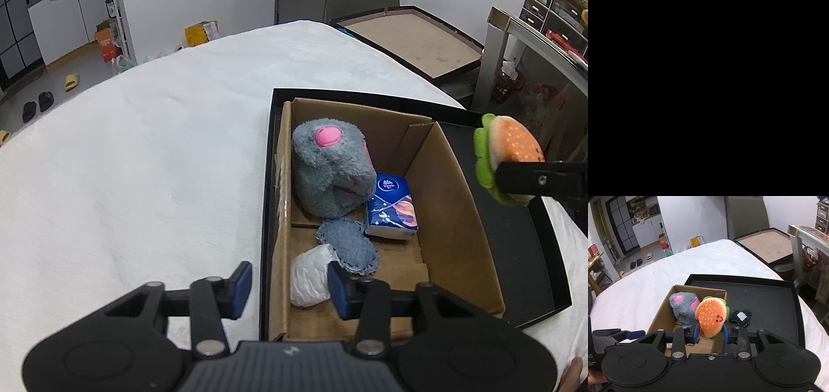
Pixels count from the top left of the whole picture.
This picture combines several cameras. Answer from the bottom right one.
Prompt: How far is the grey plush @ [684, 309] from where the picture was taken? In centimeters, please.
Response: Around 26.7cm.

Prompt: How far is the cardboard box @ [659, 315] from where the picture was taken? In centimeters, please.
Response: Around 25.1cm.

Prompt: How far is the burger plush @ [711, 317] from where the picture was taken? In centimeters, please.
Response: Around 13.2cm.

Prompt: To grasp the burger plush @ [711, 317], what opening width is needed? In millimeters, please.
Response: 39mm wide.

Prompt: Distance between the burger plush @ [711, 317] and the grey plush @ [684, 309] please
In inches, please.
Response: approx 5.9in

